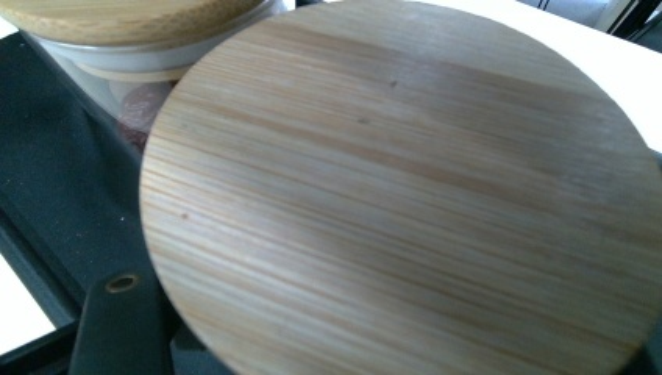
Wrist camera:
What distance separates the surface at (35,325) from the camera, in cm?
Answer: 12 cm.
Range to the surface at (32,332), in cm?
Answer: About 12 cm from the camera.
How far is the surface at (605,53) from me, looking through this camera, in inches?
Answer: Around 9 in.
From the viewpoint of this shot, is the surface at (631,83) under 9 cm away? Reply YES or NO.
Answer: NO
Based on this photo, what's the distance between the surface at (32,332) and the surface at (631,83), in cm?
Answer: My estimate is 32 cm.
